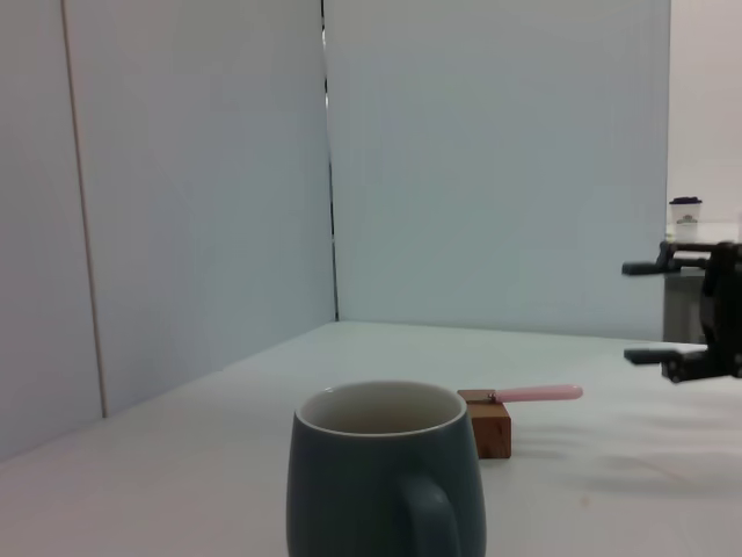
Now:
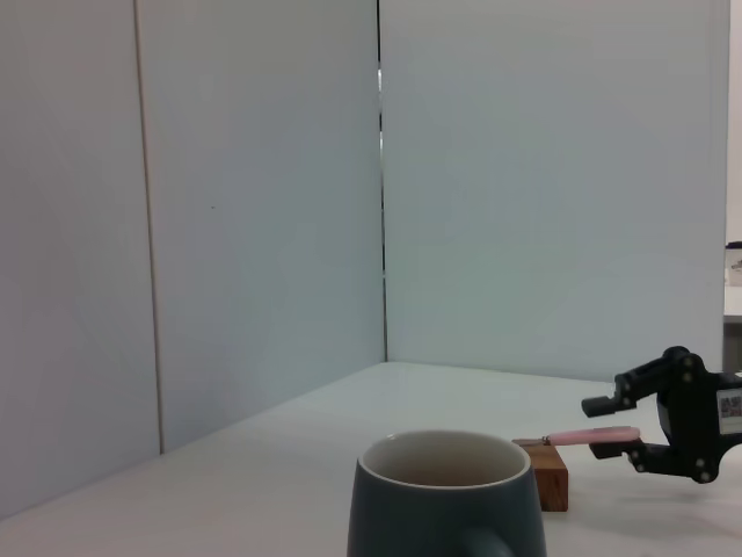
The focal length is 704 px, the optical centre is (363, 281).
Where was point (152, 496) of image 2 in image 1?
[92, 460]
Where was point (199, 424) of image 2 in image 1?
[143, 387]
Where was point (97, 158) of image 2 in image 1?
[20, 111]
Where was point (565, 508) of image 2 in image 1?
[508, 455]
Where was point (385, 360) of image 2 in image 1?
[336, 319]
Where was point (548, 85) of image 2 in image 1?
[494, 37]
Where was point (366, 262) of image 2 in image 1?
[315, 221]
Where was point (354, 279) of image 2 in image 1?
[302, 238]
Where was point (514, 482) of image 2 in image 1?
[448, 427]
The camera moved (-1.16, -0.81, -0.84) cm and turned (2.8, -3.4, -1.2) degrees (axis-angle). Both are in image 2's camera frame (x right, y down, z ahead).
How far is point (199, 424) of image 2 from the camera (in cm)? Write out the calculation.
Match in image 1: (143, 387)
Lens distortion: small
With the camera's turn undone = (143, 387) rotated by (-2.8, 3.4, 1.2) degrees = (184, 416)
Shift in x = 184 - 199 = -15 px
Pixels from centre = 184 - 363 = -179 px
Depth = (focal length * move right - pixels from centre * move ahead) / shift = (704 * (-1.16) - (-179) * (-0.84)) / (-15) = (-816.64 - 150.36) / (-15) = -967 / (-15) = 64.5 cm
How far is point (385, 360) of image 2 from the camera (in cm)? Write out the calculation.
Match in image 1: (336, 319)
Lens distortion: small
With the camera's turn undone = (336, 319) rotated by (-2.8, 3.4, 1.2) degrees = (377, 353)
Shift in x = 377 - 385 = -8 px, too small to triangulate
Depth ≈ 95.0 cm
